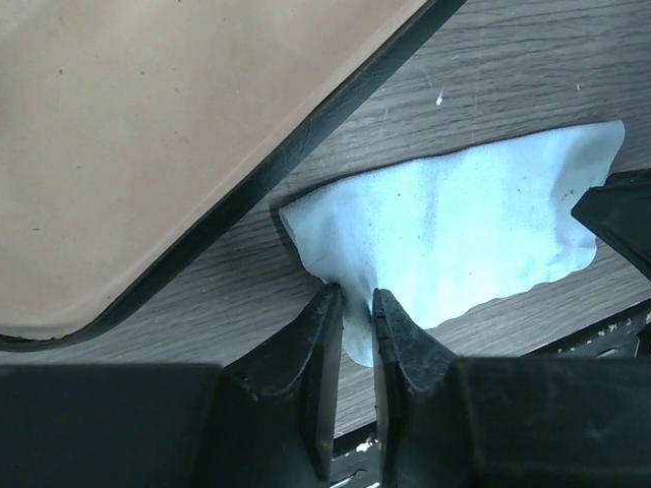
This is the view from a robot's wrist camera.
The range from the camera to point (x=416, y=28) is 3.0 inches.
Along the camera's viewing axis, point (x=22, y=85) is 3.9 inches out.
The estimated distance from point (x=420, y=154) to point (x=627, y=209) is 2.9 inches.
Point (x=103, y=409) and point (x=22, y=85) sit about 3.7 inches from each other.
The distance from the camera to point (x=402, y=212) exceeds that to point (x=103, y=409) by 4.4 inches.
